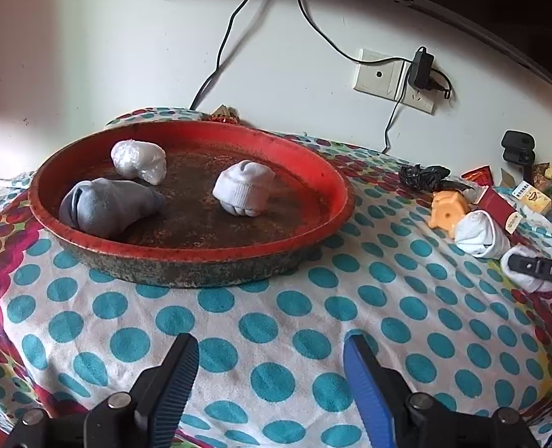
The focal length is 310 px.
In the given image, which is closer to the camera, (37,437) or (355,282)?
(37,437)

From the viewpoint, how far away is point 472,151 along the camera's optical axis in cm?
59.0

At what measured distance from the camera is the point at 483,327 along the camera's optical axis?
0.710ft

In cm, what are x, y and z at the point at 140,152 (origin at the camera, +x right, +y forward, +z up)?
(-14.3, 30.5, 7.9)

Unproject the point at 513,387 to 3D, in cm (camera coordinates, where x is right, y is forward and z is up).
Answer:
(18.4, 16.2, -11.9)

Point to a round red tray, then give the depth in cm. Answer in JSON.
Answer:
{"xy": [194, 256], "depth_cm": 17.4}

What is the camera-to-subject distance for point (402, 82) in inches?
20.62

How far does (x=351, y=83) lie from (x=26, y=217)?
0.554 meters

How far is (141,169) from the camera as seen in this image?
1.022 feet

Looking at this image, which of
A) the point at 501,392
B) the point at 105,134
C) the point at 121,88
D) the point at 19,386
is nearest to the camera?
the point at 501,392

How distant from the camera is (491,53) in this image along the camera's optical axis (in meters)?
0.470

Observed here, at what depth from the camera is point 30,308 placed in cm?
15.5

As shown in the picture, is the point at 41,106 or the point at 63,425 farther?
the point at 41,106

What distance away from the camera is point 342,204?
0.917 ft

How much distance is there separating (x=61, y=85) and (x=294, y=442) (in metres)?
0.757

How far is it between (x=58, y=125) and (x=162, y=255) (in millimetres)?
646

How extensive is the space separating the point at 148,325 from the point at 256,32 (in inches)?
20.82

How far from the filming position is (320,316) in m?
0.203
